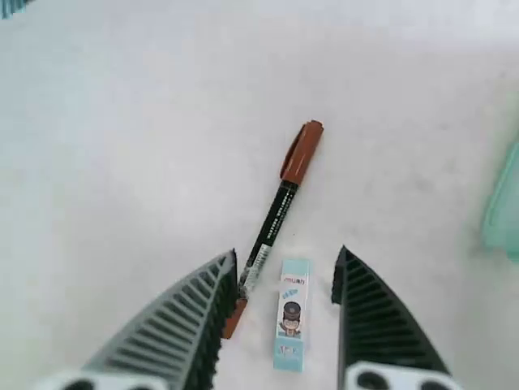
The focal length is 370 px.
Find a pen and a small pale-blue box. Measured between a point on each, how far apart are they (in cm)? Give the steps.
Pen: at (303, 146), depth ≈ 20.8 cm
Small pale-blue box: at (290, 341), depth ≈ 20.1 cm
Difference across the image ≈ 10.7 cm
Depth difference = 20.8 - 20.1 = 0.7 cm
Straight-line distance = √(difference across the image² + depth difference²) = √(10.7² + 0.7²) = 10.7 cm
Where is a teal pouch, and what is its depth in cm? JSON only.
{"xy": [501, 218], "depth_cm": 18.5}
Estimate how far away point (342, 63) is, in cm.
21.3
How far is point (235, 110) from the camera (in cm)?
22.7
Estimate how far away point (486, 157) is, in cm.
18.9
